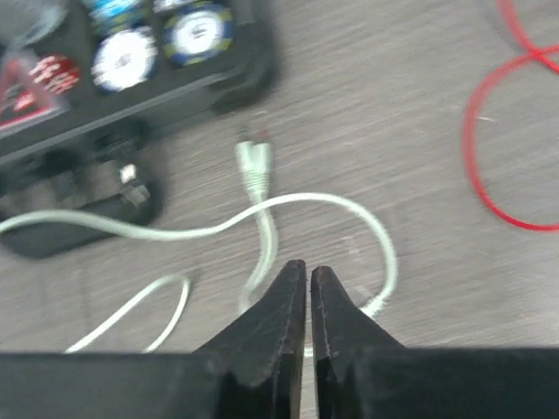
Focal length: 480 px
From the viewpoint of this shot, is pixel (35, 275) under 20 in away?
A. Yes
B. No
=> A
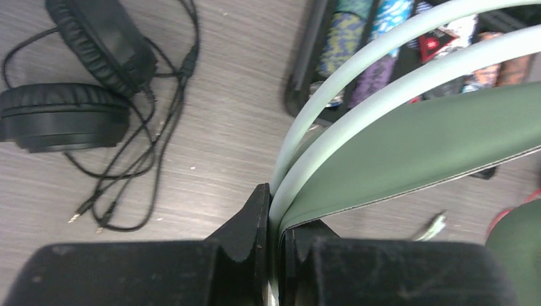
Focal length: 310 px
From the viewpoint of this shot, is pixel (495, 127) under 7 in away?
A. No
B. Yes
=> B
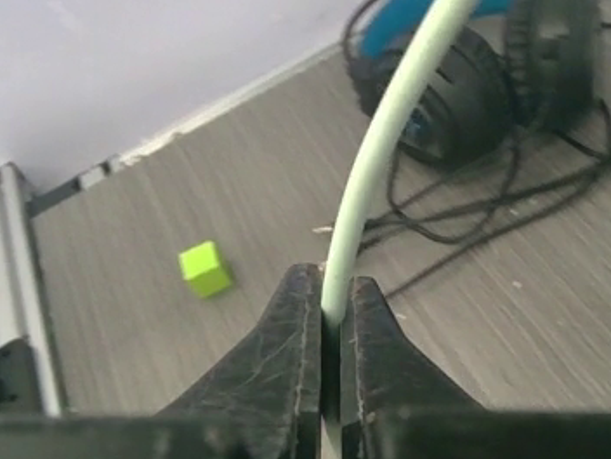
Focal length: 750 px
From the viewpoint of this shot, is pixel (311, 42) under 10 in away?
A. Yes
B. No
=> B
